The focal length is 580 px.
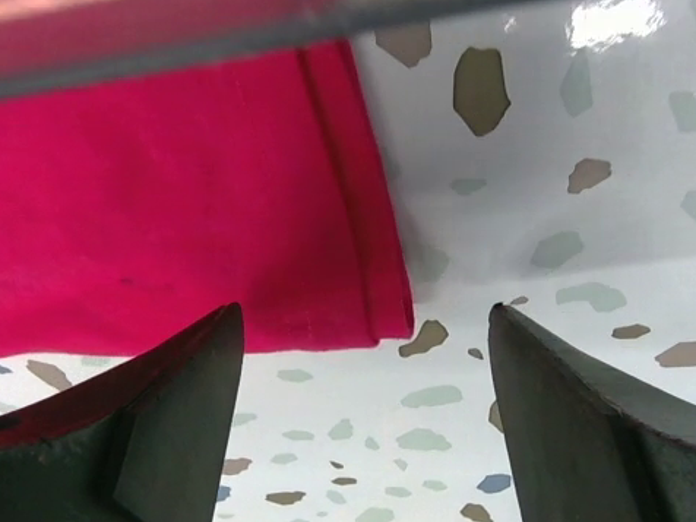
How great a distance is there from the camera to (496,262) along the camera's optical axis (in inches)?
6.11

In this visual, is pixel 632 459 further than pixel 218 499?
No

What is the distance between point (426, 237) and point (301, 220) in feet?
0.108

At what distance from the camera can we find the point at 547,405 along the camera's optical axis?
101mm

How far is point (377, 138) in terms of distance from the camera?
0.135 m

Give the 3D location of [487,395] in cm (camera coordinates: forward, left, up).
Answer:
(19.2, -4.7, -4.5)

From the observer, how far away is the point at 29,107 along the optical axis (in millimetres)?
137

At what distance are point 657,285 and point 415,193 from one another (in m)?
0.073

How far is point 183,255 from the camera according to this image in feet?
0.525

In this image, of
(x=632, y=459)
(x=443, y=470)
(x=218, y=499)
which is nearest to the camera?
(x=632, y=459)

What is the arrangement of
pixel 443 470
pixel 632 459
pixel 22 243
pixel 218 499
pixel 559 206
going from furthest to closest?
pixel 218 499 → pixel 443 470 → pixel 22 243 → pixel 559 206 → pixel 632 459

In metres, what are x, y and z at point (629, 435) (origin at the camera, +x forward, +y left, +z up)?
(0.069, -0.035, -0.021)

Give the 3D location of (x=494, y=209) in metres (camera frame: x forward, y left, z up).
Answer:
(0.144, -0.037, 0.013)

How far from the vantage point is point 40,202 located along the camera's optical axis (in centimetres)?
15.4

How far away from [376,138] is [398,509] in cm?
17.8

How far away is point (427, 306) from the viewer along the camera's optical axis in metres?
0.169

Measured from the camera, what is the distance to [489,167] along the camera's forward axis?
0.137 m

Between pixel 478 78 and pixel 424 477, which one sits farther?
pixel 424 477

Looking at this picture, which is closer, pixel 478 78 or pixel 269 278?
pixel 478 78

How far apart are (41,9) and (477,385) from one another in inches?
6.23

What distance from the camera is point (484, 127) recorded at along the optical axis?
13.0cm

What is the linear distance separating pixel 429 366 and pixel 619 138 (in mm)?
92

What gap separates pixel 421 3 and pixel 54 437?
0.325 ft
